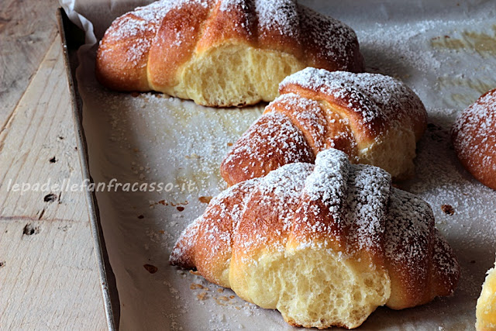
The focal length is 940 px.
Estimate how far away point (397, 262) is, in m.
0.408
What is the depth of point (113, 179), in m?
0.505
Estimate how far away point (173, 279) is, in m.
0.440
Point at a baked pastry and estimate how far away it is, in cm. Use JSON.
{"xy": [332, 123], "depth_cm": 48.6}
